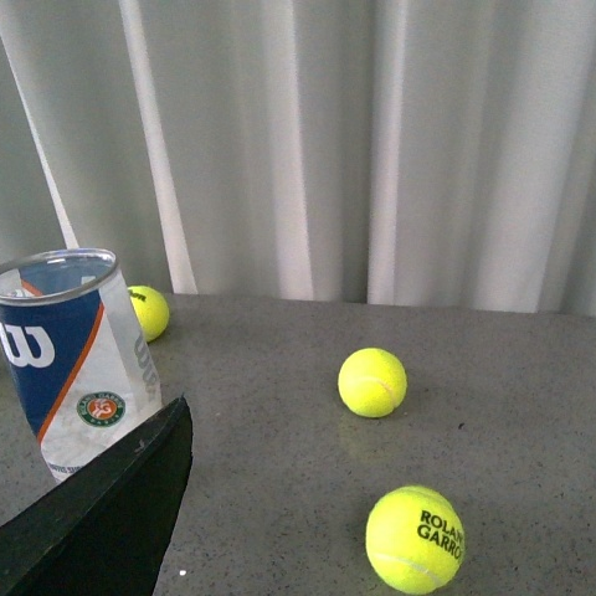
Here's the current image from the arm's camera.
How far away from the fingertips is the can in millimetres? 266 mm
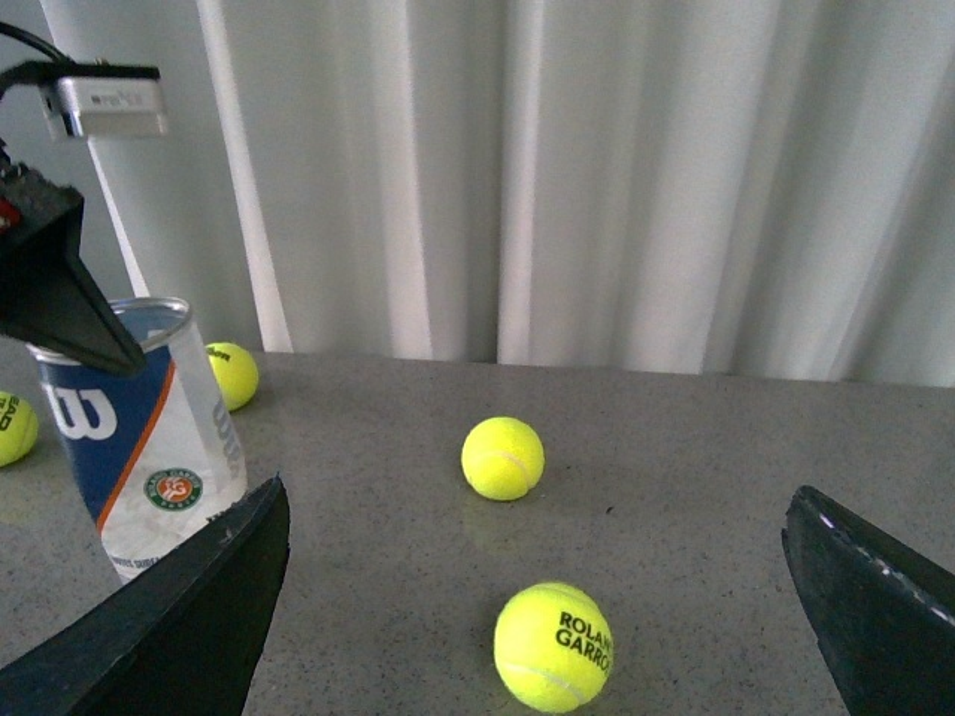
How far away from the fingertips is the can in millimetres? 256 mm
